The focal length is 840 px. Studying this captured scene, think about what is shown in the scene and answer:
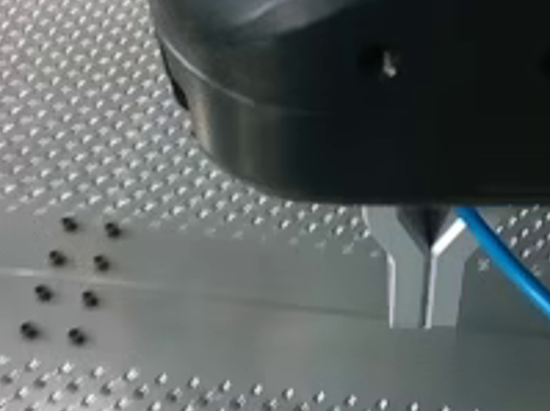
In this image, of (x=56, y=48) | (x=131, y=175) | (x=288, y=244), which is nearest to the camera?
(x=288, y=244)

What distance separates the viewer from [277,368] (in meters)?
0.537

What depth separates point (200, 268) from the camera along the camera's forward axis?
58.9cm

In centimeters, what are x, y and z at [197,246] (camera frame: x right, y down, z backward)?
(-5.4, 3.0, -60.2)

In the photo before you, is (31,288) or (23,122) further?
(23,122)

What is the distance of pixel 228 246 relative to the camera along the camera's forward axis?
1.979 feet

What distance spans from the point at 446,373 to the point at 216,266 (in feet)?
0.574

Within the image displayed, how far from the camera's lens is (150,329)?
556mm

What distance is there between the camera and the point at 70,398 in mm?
523

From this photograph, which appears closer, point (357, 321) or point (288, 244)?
point (357, 321)

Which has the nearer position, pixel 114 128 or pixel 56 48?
pixel 114 128

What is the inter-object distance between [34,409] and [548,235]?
0.377 meters

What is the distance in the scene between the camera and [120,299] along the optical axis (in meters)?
0.572

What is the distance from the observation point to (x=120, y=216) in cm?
61.9

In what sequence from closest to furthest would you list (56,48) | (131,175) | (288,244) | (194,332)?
(194,332), (288,244), (131,175), (56,48)

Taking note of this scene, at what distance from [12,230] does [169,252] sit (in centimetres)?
11.0

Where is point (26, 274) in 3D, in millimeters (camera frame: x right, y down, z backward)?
(-166, 47, -585)

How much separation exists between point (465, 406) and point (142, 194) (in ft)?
0.921

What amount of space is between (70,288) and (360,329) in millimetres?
196

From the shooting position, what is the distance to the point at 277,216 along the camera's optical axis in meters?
0.623

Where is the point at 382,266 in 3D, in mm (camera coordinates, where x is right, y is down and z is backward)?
(77, 43, -593)

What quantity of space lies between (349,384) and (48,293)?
208mm

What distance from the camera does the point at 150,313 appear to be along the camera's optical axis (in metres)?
0.564
